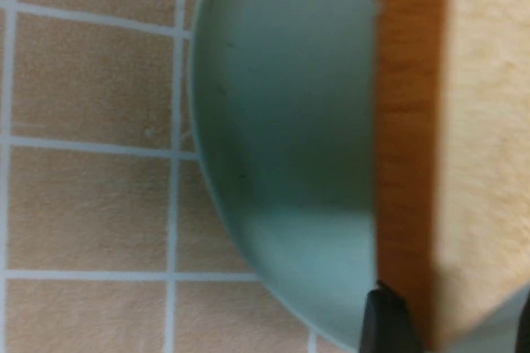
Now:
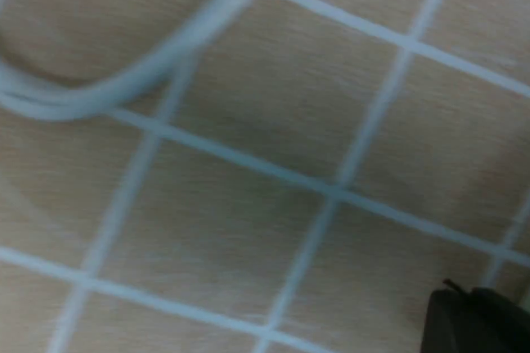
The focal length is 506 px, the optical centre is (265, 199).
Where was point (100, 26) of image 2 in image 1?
out of view
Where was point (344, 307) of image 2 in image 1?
[70, 102]
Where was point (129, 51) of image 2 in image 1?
out of view
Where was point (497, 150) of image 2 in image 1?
out of view
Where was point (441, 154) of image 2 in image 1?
out of view
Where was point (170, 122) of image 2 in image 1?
out of view
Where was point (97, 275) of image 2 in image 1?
out of view
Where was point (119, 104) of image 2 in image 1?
out of view
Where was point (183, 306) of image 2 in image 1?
out of view
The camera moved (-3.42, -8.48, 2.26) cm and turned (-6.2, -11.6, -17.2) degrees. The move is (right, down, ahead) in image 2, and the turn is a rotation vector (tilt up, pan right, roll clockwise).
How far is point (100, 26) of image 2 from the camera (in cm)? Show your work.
Match in image 1: out of view, so can't triangulate
Estimated depth ≈ 11.9 cm
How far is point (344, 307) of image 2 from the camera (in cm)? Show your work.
Match in image 1: (70, 102)
Lens distortion: small
With the camera's turn undone = (70, 102) rotated by (6.2, 11.6, 17.2) degrees = (219, 13)
Shift in y = 13 − 307 = -294 px
Pixels from centre = 13 − 199 = -186 px
Depth = (focal length × move down − pixels from centre × move ahead) ÷ shift = (506 × (-8.48) − (-186) × 2.26) ÷ (-294) = (-4290.88 − (-420.36)) ÷ (-294) = -3870.52 ÷ (-294) = 13.2 cm
